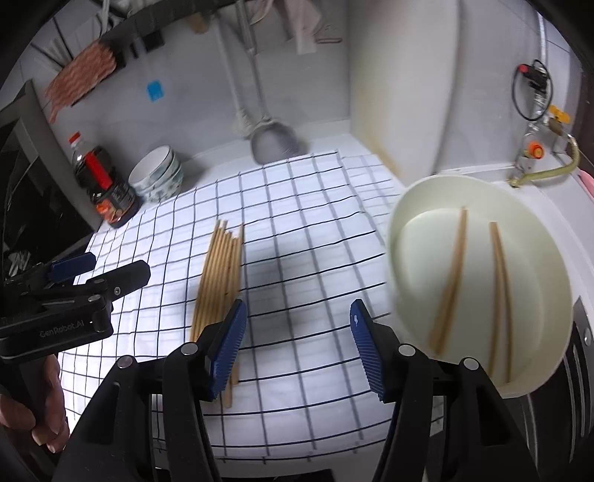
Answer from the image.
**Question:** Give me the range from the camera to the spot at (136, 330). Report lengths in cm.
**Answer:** ~26.7 centimeters

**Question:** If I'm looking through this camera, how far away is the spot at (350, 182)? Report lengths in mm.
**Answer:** ~384 millimeters

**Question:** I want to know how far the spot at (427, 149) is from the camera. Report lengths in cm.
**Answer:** ~27.3 centimeters

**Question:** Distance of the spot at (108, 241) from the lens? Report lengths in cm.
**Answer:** ~40.1 centimeters

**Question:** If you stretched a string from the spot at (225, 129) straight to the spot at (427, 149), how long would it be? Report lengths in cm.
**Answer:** ~41.4 centimeters

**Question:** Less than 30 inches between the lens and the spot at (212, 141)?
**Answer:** yep

